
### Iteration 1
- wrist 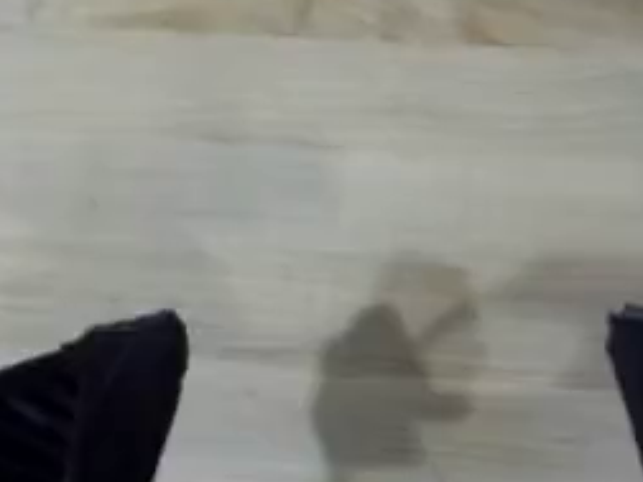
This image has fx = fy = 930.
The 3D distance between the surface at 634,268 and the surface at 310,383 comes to 0.139 m.
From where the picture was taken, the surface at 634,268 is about 0.365 m away.

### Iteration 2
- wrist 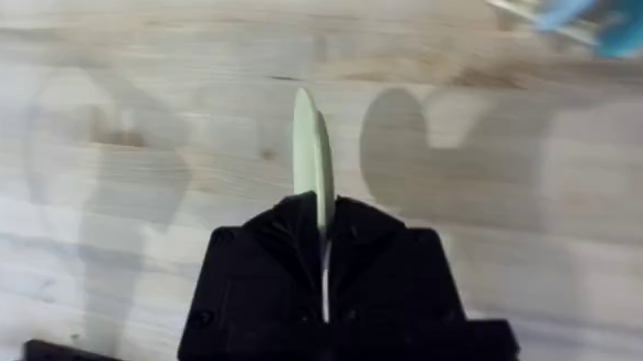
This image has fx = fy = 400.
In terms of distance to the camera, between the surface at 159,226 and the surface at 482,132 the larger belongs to the surface at 159,226.
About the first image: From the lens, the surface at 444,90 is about 0.385 m away.
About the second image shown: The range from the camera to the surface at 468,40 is 0.381 m.
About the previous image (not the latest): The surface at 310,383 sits 0.381 m from the camera.
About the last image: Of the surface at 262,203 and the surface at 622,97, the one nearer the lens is the surface at 622,97.
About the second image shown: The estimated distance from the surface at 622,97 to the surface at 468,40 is 0.143 m.
